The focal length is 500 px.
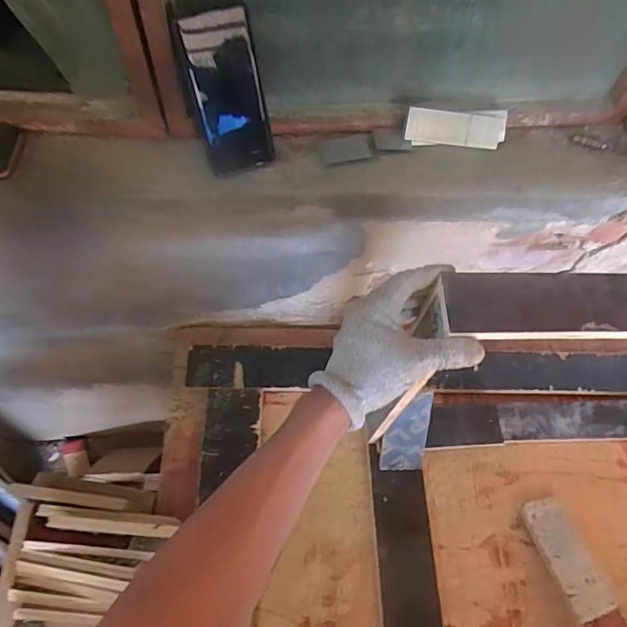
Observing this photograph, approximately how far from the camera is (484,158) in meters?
0.62

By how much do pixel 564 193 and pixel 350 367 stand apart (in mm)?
408

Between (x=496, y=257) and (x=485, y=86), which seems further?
(x=496, y=257)

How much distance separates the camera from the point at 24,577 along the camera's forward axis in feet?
2.10

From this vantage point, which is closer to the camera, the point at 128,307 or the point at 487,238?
the point at 487,238

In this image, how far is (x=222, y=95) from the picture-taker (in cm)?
53.1

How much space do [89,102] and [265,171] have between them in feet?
0.69

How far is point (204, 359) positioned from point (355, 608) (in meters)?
0.42

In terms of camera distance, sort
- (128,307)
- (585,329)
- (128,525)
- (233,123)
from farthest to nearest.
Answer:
(128,307) > (128,525) > (233,123) > (585,329)

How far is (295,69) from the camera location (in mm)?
553

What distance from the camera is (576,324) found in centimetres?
43.4

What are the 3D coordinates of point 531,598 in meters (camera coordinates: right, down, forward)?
(0.303, 0.397, 0.705)

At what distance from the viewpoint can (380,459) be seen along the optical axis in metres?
0.74

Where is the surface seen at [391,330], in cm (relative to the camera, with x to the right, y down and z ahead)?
(6.7, 1.5, 42.9)

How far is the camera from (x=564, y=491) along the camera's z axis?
0.77 metres

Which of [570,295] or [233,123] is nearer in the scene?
[570,295]

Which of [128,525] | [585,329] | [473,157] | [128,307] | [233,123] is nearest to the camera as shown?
[585,329]

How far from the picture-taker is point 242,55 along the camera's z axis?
1.681 feet

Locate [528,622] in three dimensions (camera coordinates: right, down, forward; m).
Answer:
(0.295, 0.422, 0.692)

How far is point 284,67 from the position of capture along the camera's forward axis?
54.9 centimetres

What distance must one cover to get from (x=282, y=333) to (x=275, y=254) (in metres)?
0.21

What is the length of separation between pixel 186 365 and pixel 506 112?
0.58 m

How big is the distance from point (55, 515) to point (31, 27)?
22.57 inches
